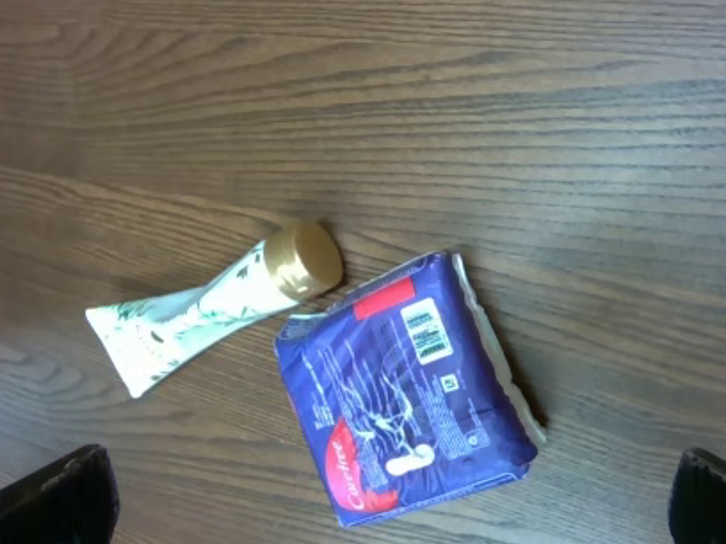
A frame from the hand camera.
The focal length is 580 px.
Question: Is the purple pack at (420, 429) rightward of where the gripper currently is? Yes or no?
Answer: Yes.

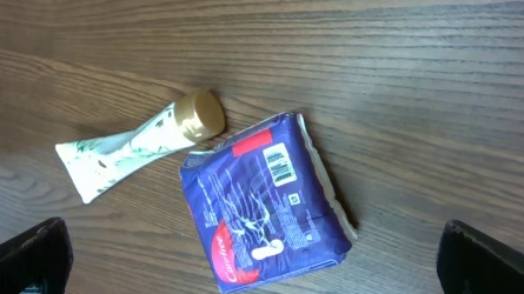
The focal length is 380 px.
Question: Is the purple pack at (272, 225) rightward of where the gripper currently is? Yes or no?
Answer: Yes.

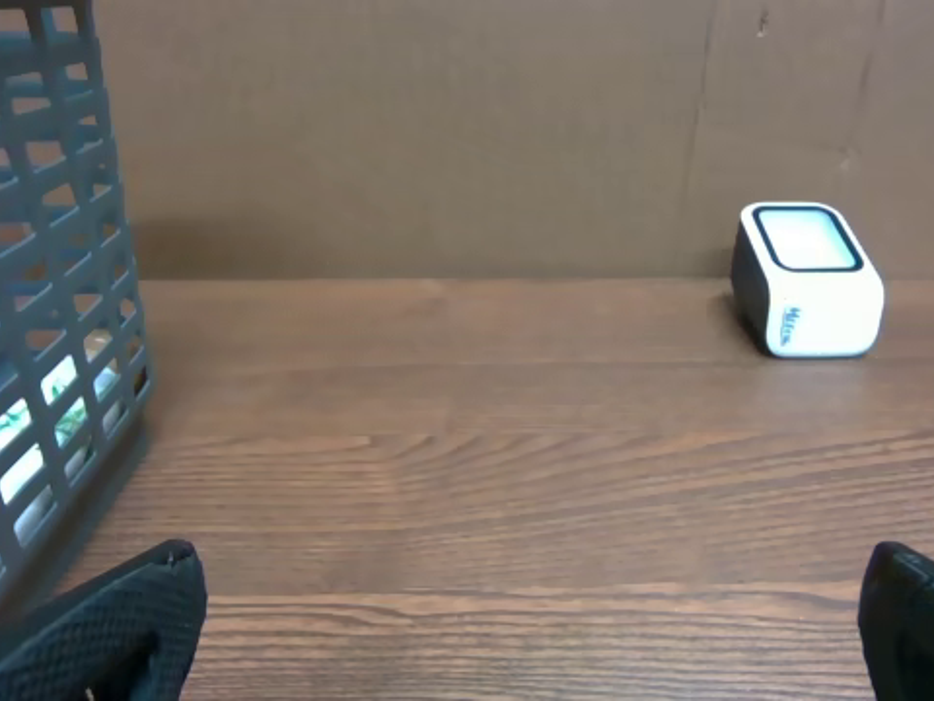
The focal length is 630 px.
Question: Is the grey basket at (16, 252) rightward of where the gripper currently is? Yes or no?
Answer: No.

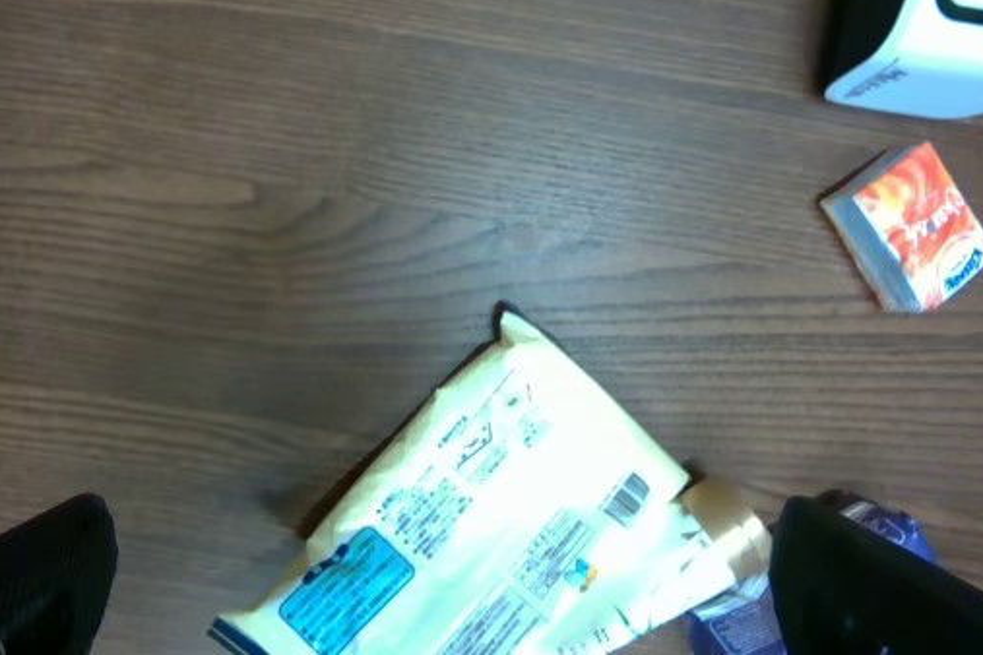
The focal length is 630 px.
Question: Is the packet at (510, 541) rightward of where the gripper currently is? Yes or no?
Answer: Yes.

